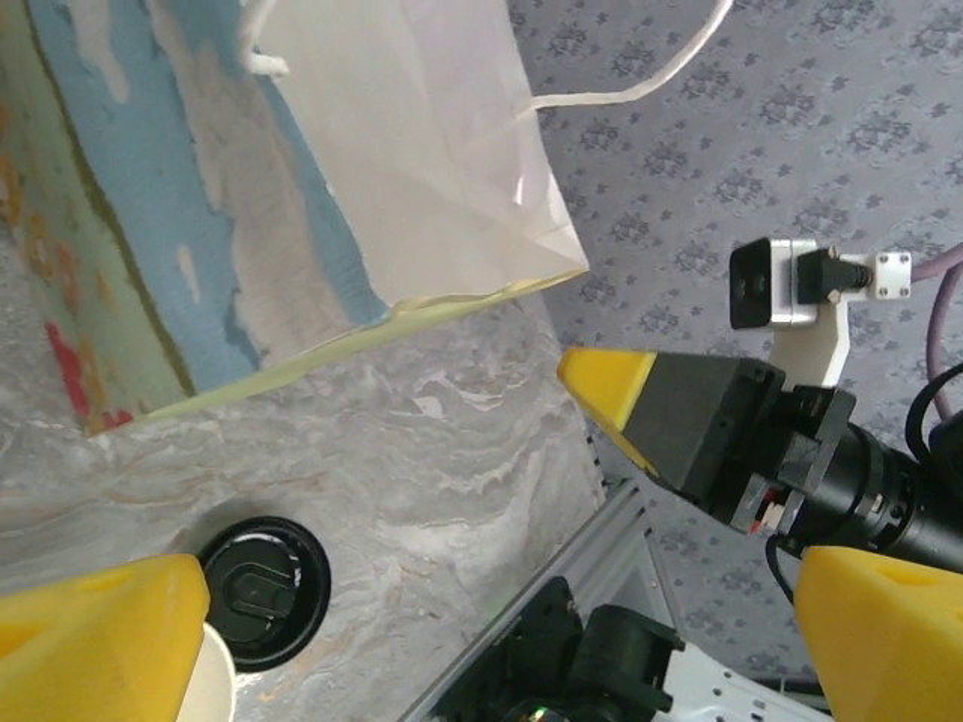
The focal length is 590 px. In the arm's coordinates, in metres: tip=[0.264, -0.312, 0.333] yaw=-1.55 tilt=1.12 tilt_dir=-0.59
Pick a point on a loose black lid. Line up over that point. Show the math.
Loose black lid: at (264, 587)
Where the gripper would land: (2, 589)
Gap right in the picture ≈ 0.131 m
Gap up in the picture ≈ 0.002 m
Picture right, in the arm's axes = (cos(yaw), sin(yaw)) = (cos(-1.55), sin(-1.55)) = (0.021, -1.000)
Picture up, in the arm's axes = (-sin(yaw), cos(yaw)) = (1.000, 0.021)
Move = gap right · picture right + gap up · picture up = 0.131 · (0.021, -1.000) + 0.002 · (1.000, 0.021) = (0.005, -0.131) m
New position = tip + move = (0.264, -0.312) + (0.005, -0.131) = (0.269, -0.443) m
Distance to move = √(0.005² + (-0.131)²) = 0.131 m
Lined up before moving (within 0.02 m)? 0.131 ≥ 0.02, so no
